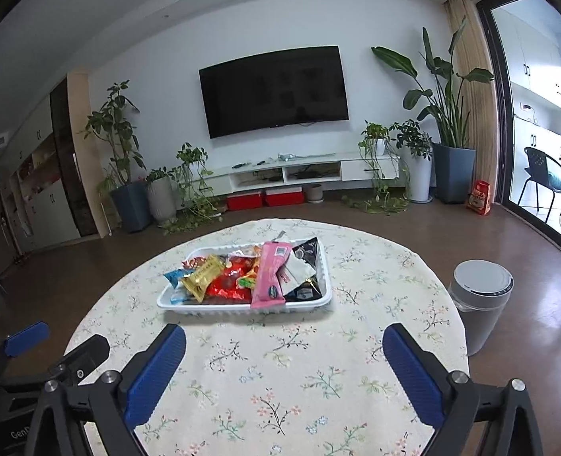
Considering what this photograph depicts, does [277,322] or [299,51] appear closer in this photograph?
[277,322]

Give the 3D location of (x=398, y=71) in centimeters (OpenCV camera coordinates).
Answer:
(110.5, -154.9, 180.1)

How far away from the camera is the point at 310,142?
225.0 centimetres

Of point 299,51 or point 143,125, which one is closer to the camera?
point 299,51

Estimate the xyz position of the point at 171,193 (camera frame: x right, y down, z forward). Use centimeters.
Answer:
(-109.6, -37.0, 228.4)

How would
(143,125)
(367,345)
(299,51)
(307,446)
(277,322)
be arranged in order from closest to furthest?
(307,446), (367,345), (277,322), (299,51), (143,125)

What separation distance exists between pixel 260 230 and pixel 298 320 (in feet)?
1.080

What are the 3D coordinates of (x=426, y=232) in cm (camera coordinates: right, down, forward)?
(101.6, 0.6, 148.7)

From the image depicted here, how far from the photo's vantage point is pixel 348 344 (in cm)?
26.5

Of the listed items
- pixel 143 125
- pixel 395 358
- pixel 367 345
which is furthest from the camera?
pixel 143 125

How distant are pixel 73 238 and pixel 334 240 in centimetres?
372.6

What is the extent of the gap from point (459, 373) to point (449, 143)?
7.655 feet

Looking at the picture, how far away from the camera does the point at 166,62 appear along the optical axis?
194.7cm

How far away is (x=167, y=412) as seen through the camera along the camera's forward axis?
0.194m

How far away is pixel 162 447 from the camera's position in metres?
0.151

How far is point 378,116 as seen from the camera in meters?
2.026

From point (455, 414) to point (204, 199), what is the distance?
2.280 meters

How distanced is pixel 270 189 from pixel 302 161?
416 mm

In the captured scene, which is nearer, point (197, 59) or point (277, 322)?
point (277, 322)

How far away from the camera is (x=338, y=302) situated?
34.2cm

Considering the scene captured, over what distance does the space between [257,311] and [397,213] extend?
1797mm

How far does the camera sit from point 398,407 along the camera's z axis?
6.73 inches

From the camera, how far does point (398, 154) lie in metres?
1.929
